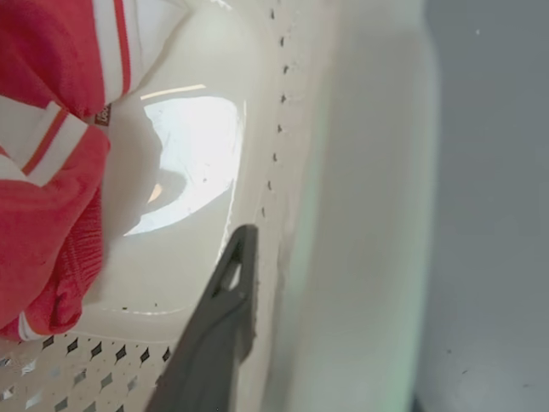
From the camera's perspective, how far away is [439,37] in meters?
0.40

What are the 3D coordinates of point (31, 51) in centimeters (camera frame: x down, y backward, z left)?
(-6.7, -18.3, 10.6)

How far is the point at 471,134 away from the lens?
43.3 centimetres

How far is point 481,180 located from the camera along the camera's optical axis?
1.474 ft

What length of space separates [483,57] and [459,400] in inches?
17.14

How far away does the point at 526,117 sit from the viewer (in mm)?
425

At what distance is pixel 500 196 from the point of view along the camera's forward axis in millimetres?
455

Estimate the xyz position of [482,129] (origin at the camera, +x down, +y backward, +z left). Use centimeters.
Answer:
(-7.8, -43.0, -21.1)

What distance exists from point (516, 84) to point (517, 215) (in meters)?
0.14

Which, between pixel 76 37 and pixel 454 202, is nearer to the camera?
pixel 76 37

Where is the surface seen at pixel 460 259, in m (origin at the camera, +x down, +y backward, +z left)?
(0.060, -0.485, -0.213)

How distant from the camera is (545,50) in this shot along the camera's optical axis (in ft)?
1.31

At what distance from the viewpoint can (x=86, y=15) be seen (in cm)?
17.8

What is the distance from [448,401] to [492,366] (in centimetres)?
7.8

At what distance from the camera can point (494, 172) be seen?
44.6 centimetres

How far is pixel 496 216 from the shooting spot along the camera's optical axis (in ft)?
1.52

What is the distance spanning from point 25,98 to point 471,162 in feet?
1.34

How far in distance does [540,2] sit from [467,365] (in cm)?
42.2

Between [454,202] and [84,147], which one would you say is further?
[454,202]

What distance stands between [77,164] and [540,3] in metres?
0.42
